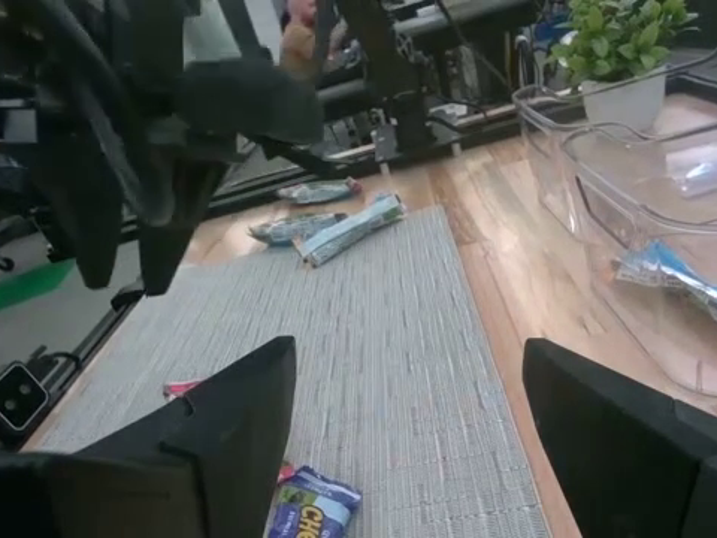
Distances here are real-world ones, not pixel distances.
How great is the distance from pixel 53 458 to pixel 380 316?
1.211 ft

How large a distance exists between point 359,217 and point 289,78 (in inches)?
13.98

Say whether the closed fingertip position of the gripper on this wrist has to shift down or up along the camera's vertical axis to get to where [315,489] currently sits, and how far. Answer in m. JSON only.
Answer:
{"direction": "down", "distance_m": 0.094}

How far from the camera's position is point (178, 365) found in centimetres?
42.5

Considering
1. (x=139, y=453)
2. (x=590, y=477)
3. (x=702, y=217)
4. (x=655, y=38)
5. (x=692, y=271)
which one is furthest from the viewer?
(x=655, y=38)

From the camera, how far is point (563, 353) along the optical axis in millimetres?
95

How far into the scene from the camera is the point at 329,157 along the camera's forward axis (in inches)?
30.22

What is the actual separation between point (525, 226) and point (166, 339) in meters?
0.362

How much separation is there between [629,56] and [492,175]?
0.608 feet

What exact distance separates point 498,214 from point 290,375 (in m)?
0.436

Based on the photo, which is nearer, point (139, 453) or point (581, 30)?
point (139, 453)

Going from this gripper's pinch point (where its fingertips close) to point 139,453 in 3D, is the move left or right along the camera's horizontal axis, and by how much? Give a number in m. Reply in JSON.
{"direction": "left", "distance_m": 0.038}

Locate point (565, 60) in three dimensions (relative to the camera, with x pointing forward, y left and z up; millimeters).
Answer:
(538, -231, 233)

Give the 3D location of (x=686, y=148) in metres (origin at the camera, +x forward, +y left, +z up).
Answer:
(0.366, -0.251, 0.092)

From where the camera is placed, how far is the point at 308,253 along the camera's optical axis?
20.31 inches

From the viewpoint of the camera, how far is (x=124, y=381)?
1.399 feet

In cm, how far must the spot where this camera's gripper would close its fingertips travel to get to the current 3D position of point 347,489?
17.2

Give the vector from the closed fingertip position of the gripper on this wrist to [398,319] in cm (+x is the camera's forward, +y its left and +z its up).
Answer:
(28.1, -2.0, -2.1)

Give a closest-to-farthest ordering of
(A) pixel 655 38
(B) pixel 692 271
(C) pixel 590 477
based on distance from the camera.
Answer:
(C) pixel 590 477, (B) pixel 692 271, (A) pixel 655 38

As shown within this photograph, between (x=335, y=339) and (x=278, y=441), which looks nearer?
(x=278, y=441)

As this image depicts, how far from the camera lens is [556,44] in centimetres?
55.3

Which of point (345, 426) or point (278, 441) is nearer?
point (278, 441)

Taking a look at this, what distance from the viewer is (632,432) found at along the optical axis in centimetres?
6.9

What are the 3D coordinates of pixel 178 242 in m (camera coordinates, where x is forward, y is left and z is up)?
(0.230, 0.085, 0.012)

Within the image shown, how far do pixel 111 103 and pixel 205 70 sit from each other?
37mm

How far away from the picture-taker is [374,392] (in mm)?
325

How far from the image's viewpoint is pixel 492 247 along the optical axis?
44.3cm
